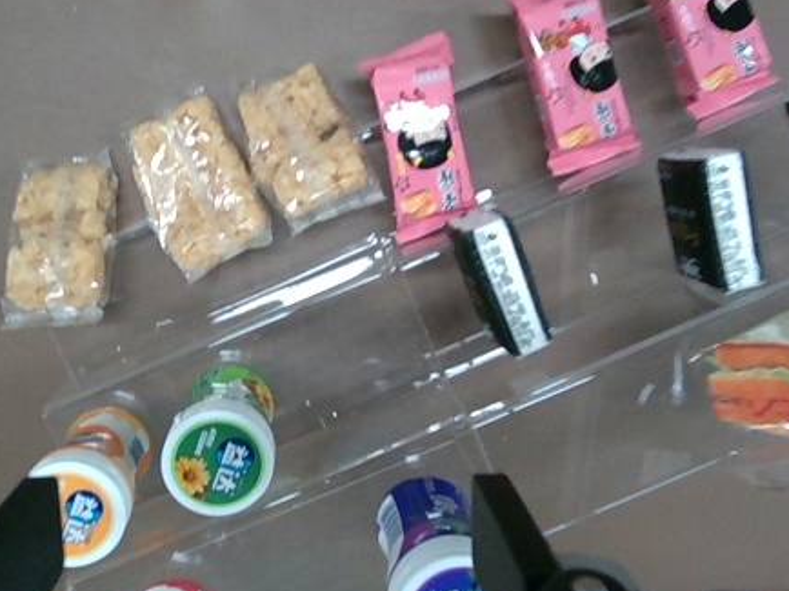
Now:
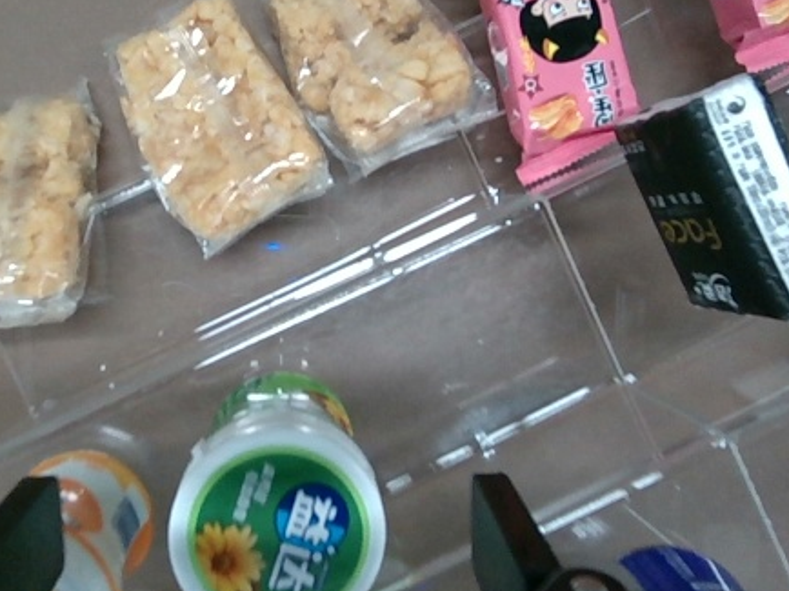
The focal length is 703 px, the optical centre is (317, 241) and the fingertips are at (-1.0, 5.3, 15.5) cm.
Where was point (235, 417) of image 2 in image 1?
[198, 398]
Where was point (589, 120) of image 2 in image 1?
[441, 207]
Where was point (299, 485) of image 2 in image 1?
[229, 439]
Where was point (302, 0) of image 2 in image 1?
[259, 105]
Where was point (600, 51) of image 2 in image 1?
[450, 162]
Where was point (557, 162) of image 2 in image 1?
[420, 231]
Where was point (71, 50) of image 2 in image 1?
[98, 124]
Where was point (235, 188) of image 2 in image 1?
[208, 239]
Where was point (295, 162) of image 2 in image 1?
[247, 225]
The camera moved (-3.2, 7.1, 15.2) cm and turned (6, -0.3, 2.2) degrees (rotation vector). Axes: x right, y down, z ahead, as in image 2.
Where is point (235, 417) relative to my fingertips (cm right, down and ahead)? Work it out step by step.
In image 1: (198, 398)
Lens distortion: small
Without the rotation = (198, 398) rotated by (-6, 0.3, -2.2) degrees = (206, 482)
Shift in y = 482 - 417 = 65 px
Pixels from centre = 482 - 241 = 241 px
Depth = (focal length × move down - pixels from centre × move ahead) / shift = (703 × 7.1 - 241 × 15.2) / 65 = (4991.3 - 3663.2) / 65 = 1328.1 / 65 = 20.4 cm
Right of the camera = (x - centre x) × depth / focal length = (235 - 317) × 20.4 / 703 = -2.4 cm
Down from the camera = (y - centre y) × depth / focal length = (417 - 241) × 20.4 / 703 = 5.1 cm
From the fingertips = (right, down, depth) - fingertips = (-2.4, 5.1, 20.4) - (-1.0, 5.3, 15.5) = (-1.4, -0.2, 4.9) cm
Between the fingers? no
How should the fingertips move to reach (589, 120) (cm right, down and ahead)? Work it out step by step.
In image 1: (441, 207)
Lens distortion: small
Without the rotation = (441, 207) rotated by (-6, 0.3, -2.2) degrees = (445, 276)
Shift in y = 276 - 120 = 156 px
Pixels from centre = 276 - 241 = 35 px
Depth = (focal length × move down - pixels from centre × move ahead) / shift = (703 × 7.1 - 35 × 15.2) / 156 = (4991.3 - 532) / 156 = 4459.3 / 156 = 28.6 cm
Right of the camera = (x - centre x) × depth / focal length = (589 - 317) × 28.6 / 703 = 11.1 cm
Down from the camera = (y - centre y) × depth / focal length = (120 - 241) × 28.6 / 703 = -4.9 cm
From the fingertips = (right, down, depth) - fingertips = (11.1, -4.9, 28.6) - (-1.0, 5.3, 15.5) = (12.1, -10.2, 13.1) cm
Between the fingers? no
